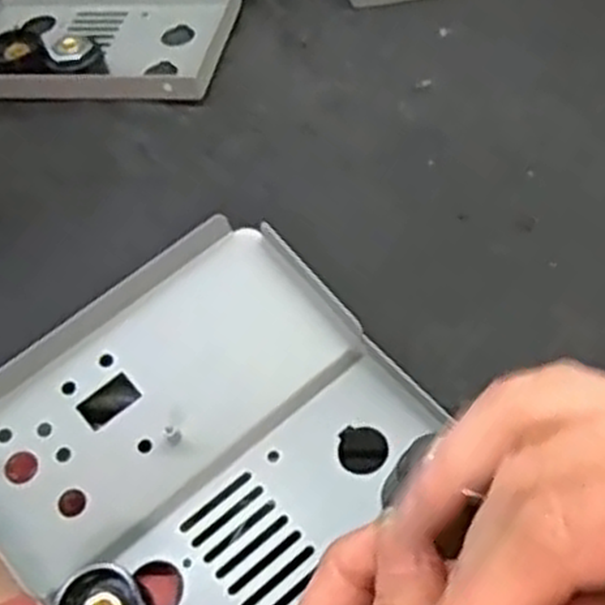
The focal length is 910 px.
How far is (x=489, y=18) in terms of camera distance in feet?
1.756

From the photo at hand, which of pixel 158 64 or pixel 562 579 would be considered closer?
pixel 562 579

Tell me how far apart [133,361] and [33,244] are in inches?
3.86

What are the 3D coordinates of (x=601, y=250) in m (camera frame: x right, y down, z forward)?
(0.138, -0.024, 0.410)

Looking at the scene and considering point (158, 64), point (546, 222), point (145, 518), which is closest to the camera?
point (145, 518)

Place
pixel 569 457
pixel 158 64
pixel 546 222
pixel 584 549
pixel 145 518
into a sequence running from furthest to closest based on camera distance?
1. pixel 158 64
2. pixel 546 222
3. pixel 145 518
4. pixel 569 457
5. pixel 584 549

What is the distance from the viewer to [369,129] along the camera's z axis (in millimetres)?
478

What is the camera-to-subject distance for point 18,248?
17.10 inches

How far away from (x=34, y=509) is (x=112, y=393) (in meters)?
0.052

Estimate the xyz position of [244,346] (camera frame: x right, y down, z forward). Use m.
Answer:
(-0.024, 0.018, 0.376)

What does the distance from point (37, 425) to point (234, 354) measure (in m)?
0.081

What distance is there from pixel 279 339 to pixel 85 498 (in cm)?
9.7

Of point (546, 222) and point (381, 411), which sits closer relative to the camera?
point (381, 411)

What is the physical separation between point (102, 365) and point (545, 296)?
0.190 m

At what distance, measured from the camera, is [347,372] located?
0.371 metres

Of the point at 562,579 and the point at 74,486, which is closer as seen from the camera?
the point at 562,579

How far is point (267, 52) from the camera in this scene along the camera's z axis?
0.524 m

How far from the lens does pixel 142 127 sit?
1.586 feet

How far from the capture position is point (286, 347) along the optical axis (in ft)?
1.233

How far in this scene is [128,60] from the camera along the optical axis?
0.527 meters

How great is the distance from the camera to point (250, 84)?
50.4cm

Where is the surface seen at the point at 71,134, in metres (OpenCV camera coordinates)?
(-0.121, -0.088, 0.489)

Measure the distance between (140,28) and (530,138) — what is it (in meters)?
0.242
